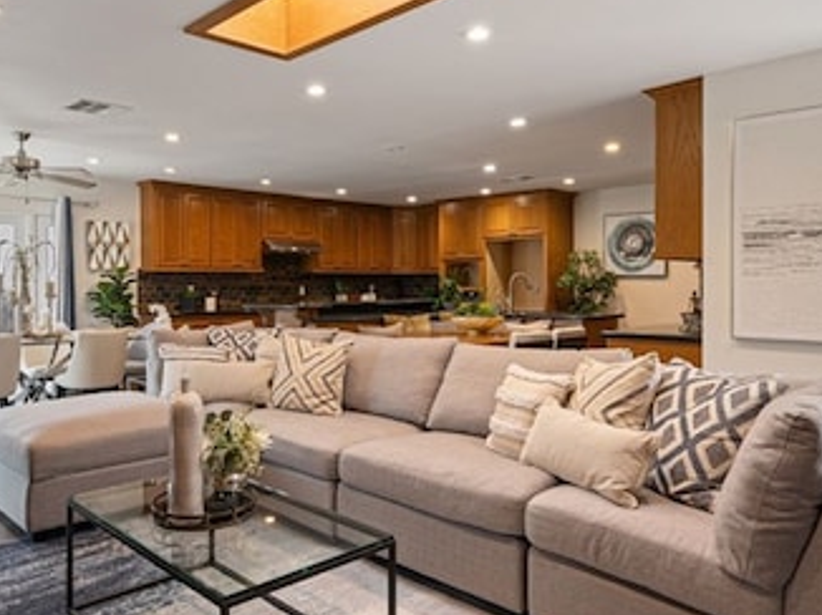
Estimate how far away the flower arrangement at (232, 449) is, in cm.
246.7
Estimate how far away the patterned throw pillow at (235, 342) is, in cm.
443.4
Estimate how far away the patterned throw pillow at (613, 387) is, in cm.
266.4
